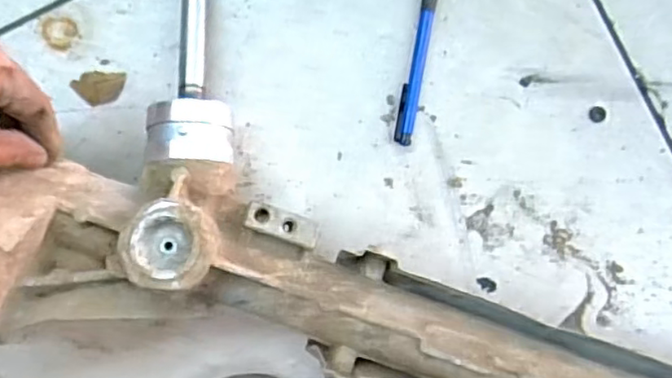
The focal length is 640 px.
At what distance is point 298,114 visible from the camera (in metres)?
0.426

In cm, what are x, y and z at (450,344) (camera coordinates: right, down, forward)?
(6.1, 8.2, 34.4)

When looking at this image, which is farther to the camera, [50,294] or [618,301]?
[618,301]

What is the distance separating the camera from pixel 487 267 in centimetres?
42.5

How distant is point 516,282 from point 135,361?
0.259 m

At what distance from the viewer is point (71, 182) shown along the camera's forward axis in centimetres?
35.1

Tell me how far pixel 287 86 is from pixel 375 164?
7.8cm

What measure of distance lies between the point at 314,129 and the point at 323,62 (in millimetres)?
46

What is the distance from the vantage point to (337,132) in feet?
1.398

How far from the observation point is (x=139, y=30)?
422mm

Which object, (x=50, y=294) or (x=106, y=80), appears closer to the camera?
(x=50, y=294)

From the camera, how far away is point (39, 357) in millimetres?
423

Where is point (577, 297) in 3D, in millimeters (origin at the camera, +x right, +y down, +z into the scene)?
(158, 71, 425)

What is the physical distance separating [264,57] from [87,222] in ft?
0.531

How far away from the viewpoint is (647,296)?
424 millimetres

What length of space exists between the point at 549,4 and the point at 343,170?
175 mm

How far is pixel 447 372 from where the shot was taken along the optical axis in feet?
1.149

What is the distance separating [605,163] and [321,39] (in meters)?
0.205

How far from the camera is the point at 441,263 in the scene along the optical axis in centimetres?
42.4

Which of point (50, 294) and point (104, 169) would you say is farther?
point (104, 169)

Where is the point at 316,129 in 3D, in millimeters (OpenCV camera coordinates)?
(-13, -40, 426)
